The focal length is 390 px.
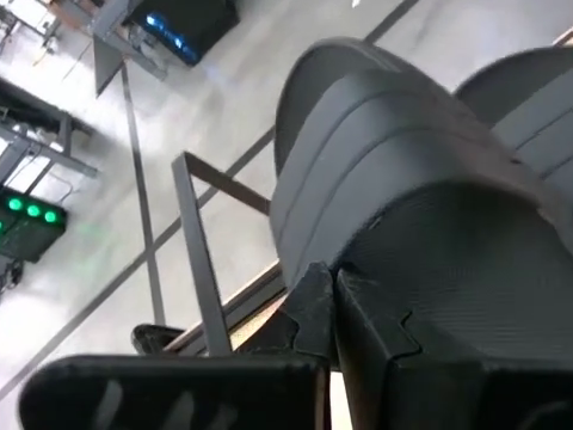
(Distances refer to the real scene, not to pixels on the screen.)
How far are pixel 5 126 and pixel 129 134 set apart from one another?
760 millimetres

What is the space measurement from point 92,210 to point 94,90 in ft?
4.690

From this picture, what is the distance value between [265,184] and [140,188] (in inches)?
41.17

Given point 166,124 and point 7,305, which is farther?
point 7,305

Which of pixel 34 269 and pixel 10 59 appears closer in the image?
pixel 34 269

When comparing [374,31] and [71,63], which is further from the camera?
[71,63]

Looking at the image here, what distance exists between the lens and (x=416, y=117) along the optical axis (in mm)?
119

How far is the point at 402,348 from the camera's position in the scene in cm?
6.1

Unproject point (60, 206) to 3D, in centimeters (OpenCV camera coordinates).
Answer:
(-172.4, -6.8, 294.0)

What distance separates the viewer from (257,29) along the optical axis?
2.204 m

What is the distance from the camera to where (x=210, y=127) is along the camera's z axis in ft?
6.963

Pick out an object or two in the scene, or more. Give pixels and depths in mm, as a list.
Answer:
- ridged strap [382,120]: 116 mm

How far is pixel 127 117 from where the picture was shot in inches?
113.17

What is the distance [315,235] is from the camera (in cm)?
11.6

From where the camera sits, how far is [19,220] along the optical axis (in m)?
2.637

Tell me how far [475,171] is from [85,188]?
3.150m

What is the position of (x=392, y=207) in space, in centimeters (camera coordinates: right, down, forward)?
(2.7, -0.2, 9.7)

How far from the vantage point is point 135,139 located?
2638 millimetres
